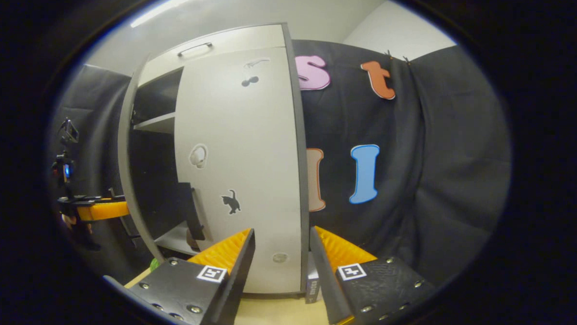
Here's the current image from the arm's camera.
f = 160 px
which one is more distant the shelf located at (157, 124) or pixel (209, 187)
The shelf located at (157, 124).

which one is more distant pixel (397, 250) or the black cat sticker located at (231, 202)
Pixel (397, 250).

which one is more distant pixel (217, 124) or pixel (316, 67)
Pixel (316, 67).

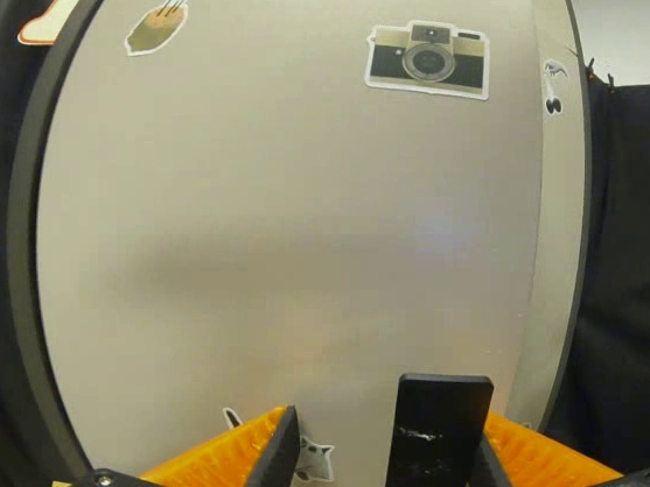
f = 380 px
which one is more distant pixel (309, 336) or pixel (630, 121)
Pixel (630, 121).

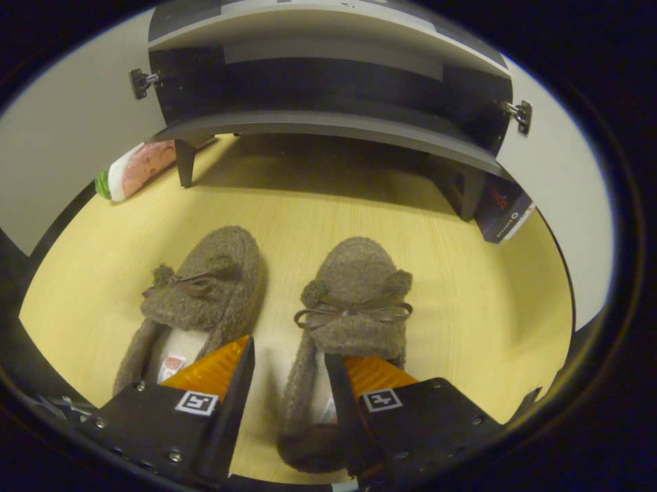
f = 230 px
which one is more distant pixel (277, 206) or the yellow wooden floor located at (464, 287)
Pixel (277, 206).

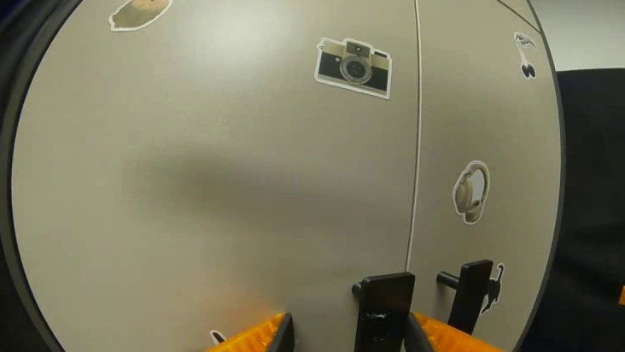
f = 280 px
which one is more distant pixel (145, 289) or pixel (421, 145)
Pixel (421, 145).

